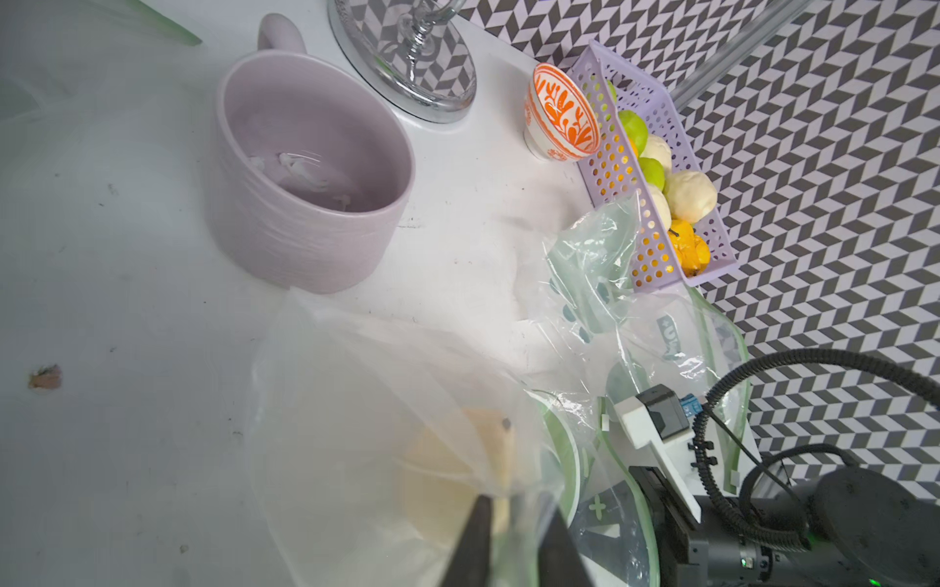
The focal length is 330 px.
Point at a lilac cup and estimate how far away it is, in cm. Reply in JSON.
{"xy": [311, 162], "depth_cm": 22.3}
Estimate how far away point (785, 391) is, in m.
0.635
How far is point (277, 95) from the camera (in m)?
0.179
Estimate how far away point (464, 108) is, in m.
0.353
